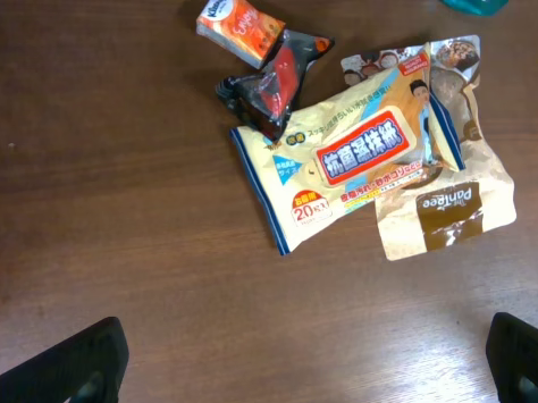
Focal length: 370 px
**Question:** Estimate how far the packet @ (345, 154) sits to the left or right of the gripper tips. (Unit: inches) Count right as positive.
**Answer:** +1.4

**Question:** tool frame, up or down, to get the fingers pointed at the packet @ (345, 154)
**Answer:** down

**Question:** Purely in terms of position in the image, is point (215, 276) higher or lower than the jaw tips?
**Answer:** higher

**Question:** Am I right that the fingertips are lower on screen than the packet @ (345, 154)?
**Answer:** yes

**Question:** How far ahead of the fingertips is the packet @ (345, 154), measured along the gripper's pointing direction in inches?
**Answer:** 10.7

